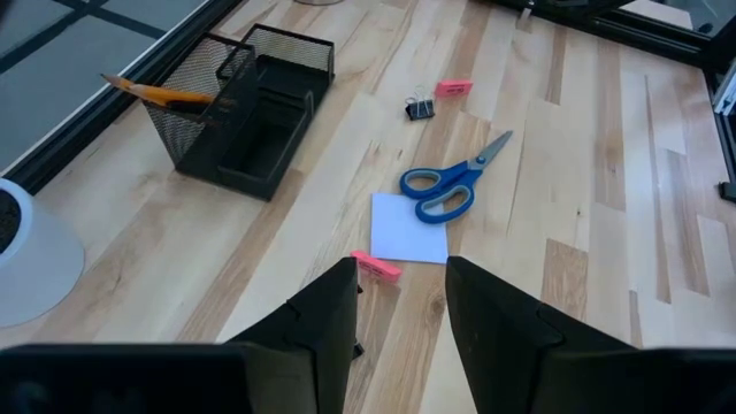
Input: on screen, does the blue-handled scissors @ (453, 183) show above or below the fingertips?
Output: above
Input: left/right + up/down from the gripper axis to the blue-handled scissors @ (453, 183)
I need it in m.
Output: right by 0.080, then down by 0.056
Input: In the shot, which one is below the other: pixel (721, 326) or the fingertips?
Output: pixel (721, 326)
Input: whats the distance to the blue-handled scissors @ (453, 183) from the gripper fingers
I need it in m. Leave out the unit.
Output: 0.315
